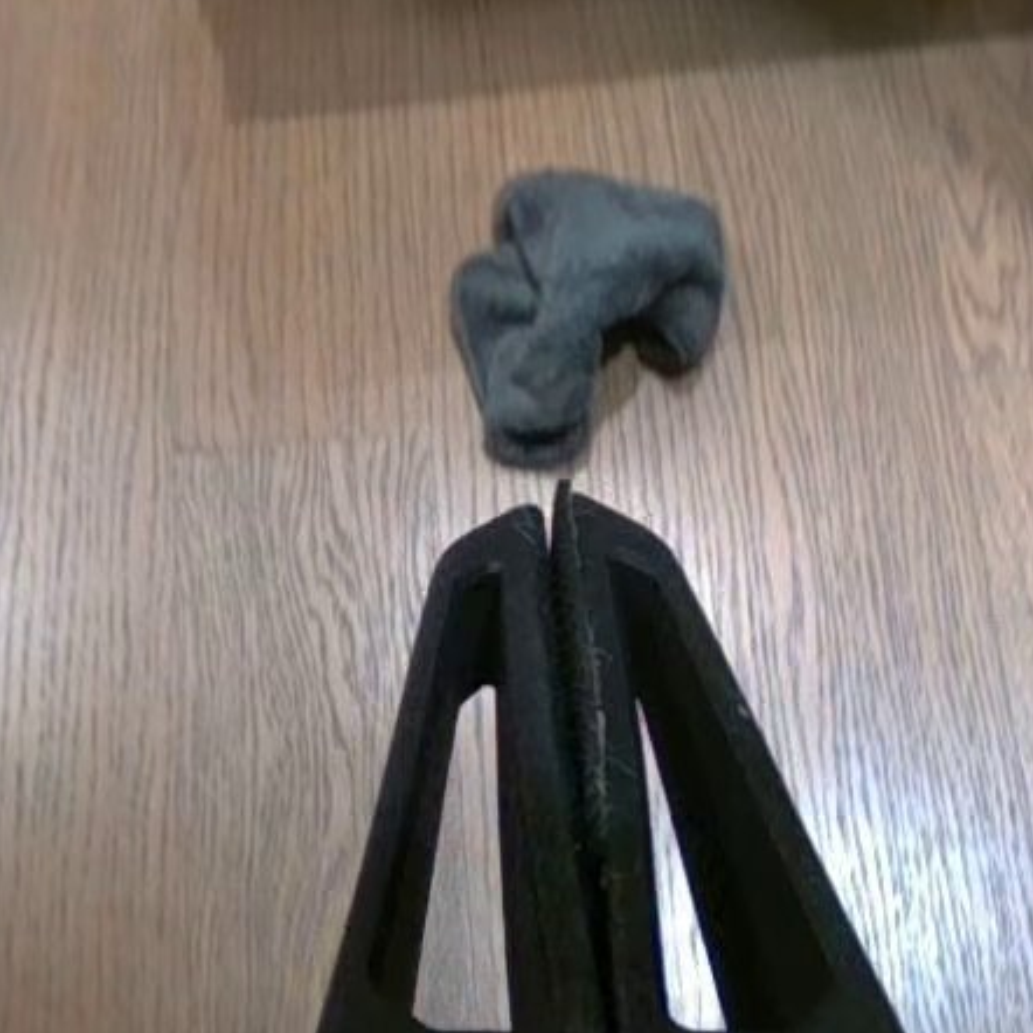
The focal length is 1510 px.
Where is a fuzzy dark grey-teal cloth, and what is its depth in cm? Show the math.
Position in the image: (597, 279)
Opposite edges: (452, 319), (718, 319)
Size in the image = 718 - 452 = 266 px
Physical size ≈ 12.8 cm
Depth = focal length · physical size / size in the image = 1510 · 12.8 / 266 = 72.7 cm
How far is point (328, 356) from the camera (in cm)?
75.1
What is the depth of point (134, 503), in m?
0.74
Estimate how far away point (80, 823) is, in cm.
69.6
